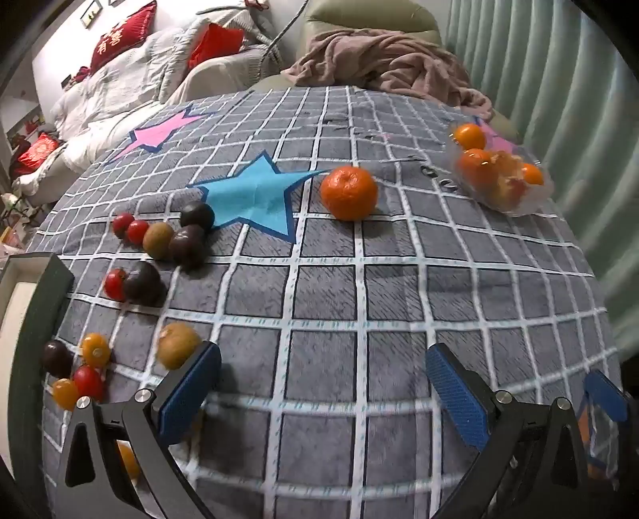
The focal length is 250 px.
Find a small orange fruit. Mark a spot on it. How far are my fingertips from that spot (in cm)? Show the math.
Where the fingertips would meet: at (321, 337), depth ~ 13.1 cm
Small orange fruit: at (349, 191), depth ~ 15.0 cm
Ahead = object depth - fingertip depth = 15.0 - 13.1 = 1.9 cm
Right of the fingertips ~ 1.8 cm
Down from the fingertips ~ -8.6 cm
Total distance = sqrt(ahead**2 + right**2 + down**2) = sqrt(1.9**2 + 1.8**2 + (-8.6)**2) = 9.0 cm
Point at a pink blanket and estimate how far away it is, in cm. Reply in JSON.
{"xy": [334, 64], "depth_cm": 57.4}
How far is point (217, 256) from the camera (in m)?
0.15
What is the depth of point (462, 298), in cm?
13.6
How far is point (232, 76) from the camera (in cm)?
60.0
